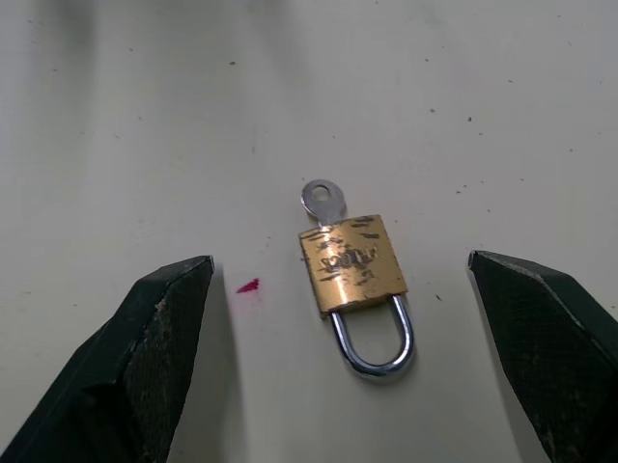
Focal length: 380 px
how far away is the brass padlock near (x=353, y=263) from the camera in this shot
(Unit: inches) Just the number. 3.9
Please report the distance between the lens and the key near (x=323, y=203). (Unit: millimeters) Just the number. 113
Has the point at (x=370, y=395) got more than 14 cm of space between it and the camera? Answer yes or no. no
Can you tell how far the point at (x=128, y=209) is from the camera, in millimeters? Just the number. 114
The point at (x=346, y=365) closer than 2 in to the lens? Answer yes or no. no
